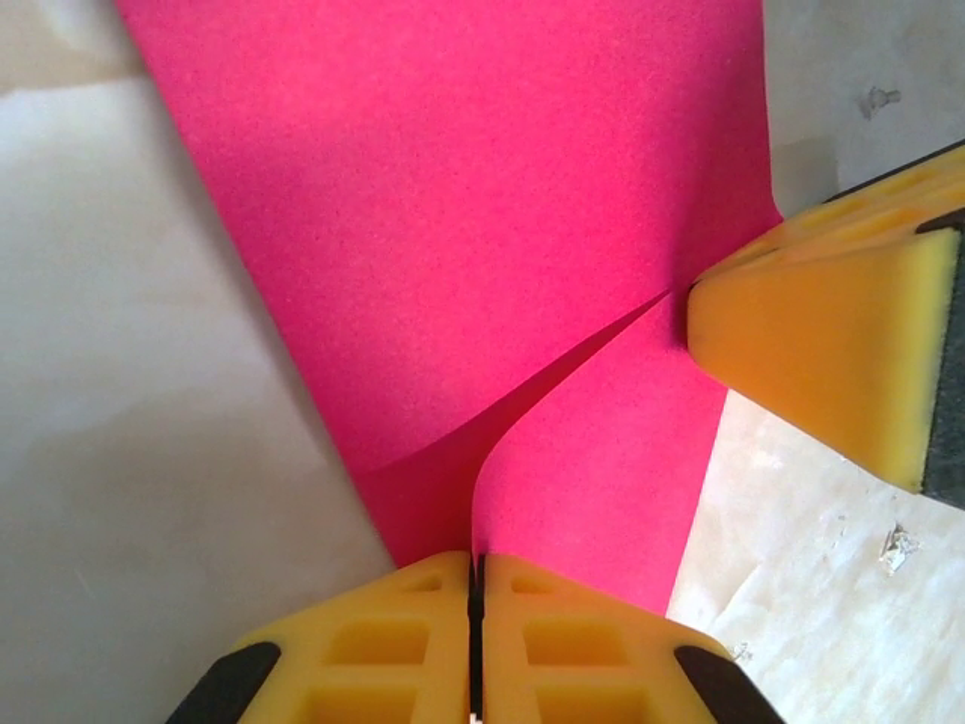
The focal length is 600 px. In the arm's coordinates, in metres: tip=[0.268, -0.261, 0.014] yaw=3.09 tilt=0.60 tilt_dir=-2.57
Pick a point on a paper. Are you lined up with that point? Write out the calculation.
Paper: pixel (454, 187)
Going straight down, the gripper lands at: (470, 577)
Gap right in the picture: about -0.005 m
Gap up in the picture: about 0.060 m
Picture right, in the arm's axes = (cos(yaw), sin(yaw)) = (cos(3.09), sin(3.09)) = (-0.999, 0.052)
Picture up, in the arm's axes = (-sin(yaw), cos(yaw)) = (-0.052, -0.999)
Move = gap right * picture right + gap up * picture up = -0.005 * (-0.999, 0.052) + 0.060 * (-0.052, -0.999) = (0.002, -0.060) m
New position = tip + move = (0.268, -0.261) + (0.002, -0.060) = (0.270, -0.321) m
Length of the move = sqrt(0.002^2 + (-0.060)^2) = 0.060 m
Lined up (within 0.02 m)? 0.060 >= 0.02, so no
